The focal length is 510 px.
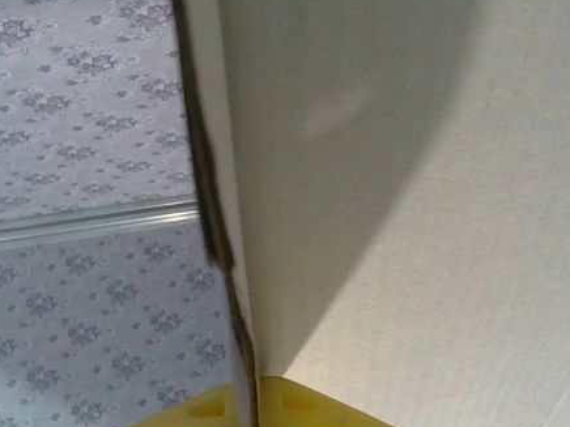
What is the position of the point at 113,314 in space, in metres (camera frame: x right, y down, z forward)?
(-0.275, 0.161, 0.796)

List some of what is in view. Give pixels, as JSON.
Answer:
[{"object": "box wall", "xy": [442, 162]}]

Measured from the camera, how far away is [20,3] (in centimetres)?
41.8

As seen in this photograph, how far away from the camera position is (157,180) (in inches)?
30.63

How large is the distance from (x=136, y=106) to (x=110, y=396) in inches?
17.41

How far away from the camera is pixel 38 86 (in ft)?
1.710

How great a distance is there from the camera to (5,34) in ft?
1.465

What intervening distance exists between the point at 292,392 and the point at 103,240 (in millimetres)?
815

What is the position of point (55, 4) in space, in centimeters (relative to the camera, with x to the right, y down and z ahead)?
(-20.0, -18.3, 42.9)

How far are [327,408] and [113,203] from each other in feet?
2.624

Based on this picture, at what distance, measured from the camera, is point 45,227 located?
0.821m

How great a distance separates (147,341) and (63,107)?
392mm

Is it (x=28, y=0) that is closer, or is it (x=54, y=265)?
(x=28, y=0)

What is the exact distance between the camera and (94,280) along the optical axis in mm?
814

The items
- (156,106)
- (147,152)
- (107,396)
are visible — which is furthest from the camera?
(107,396)

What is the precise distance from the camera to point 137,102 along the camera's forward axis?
1.911ft

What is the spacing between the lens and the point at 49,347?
0.769m

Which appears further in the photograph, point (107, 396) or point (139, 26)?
point (107, 396)
